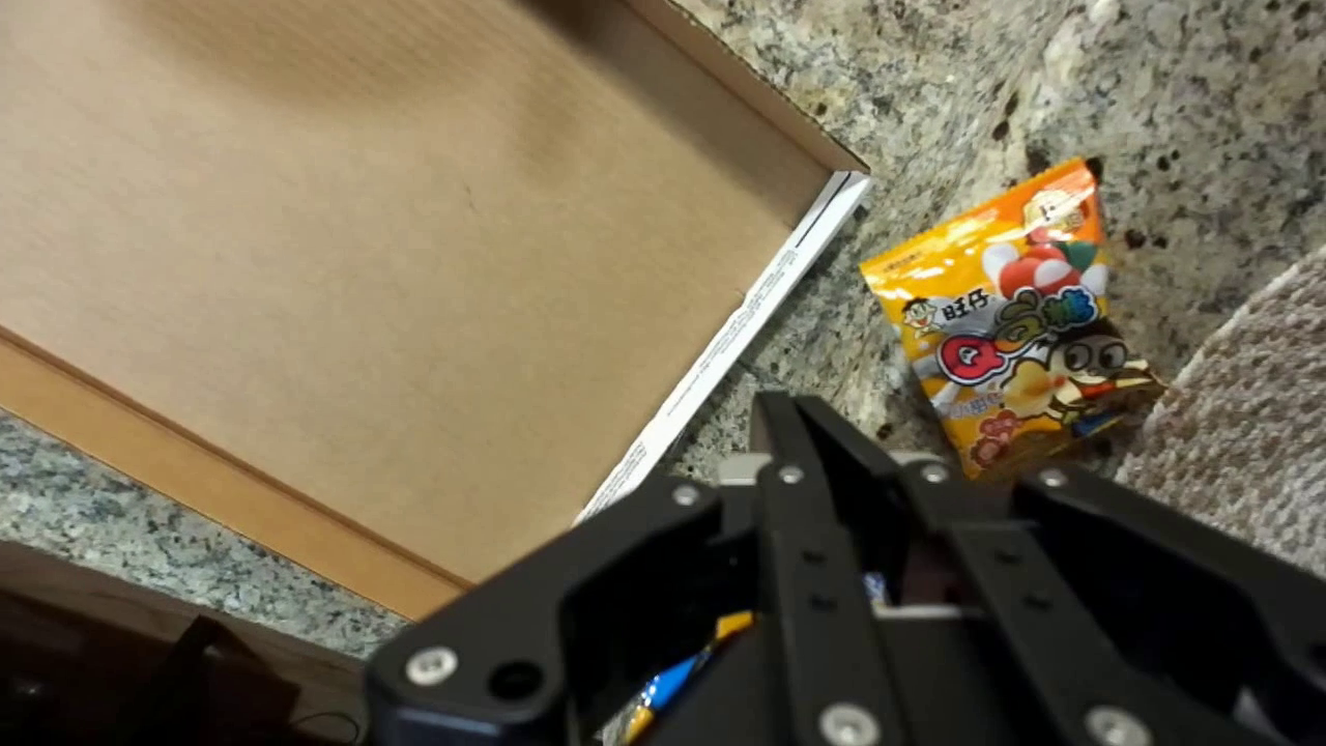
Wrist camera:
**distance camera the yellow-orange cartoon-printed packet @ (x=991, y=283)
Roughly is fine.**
29 centimeters.

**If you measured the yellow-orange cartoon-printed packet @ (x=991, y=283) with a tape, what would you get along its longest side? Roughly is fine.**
11 centimeters.

